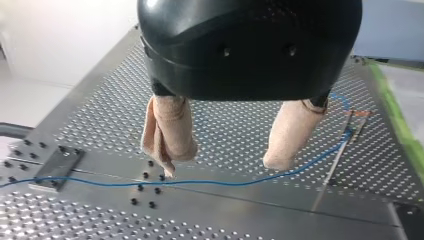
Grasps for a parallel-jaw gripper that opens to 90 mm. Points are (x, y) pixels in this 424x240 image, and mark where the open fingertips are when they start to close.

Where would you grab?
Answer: [[352, 118], [363, 137]]

